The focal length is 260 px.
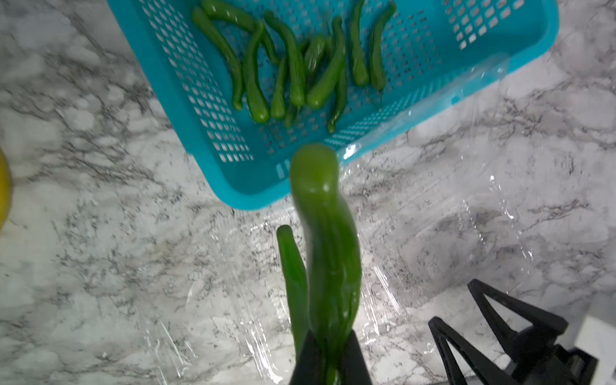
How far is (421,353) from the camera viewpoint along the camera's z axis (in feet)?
1.138

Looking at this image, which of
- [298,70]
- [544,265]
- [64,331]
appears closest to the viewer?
[298,70]

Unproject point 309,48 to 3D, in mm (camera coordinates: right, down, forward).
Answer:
(3, -152, 293)

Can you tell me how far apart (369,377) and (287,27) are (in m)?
0.310

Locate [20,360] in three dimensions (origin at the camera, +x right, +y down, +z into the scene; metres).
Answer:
(-0.325, 0.178, 0.310)

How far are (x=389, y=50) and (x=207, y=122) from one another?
0.779 ft

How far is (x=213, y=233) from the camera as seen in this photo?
12.55 inches

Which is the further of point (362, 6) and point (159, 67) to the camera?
point (362, 6)

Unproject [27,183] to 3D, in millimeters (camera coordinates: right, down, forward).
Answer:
(-306, -10, 300)

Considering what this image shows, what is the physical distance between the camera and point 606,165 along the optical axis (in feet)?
1.169

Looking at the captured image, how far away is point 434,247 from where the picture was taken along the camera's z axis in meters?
0.339

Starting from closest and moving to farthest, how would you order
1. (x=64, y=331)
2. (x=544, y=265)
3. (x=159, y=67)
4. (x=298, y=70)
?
1. (x=159, y=67)
2. (x=298, y=70)
3. (x=64, y=331)
4. (x=544, y=265)

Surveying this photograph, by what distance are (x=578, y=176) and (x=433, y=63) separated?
0.267 meters

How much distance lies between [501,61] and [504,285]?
0.284 metres

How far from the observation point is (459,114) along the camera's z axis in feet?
1.087

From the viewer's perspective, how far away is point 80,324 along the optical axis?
31.3 cm

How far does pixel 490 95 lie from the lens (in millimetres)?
335

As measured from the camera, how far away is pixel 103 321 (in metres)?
0.315

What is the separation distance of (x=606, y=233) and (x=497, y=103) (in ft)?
0.841

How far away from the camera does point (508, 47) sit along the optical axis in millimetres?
258

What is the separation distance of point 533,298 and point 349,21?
0.439 meters

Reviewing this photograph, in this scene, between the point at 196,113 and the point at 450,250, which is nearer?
the point at 196,113

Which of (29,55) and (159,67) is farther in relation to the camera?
(29,55)
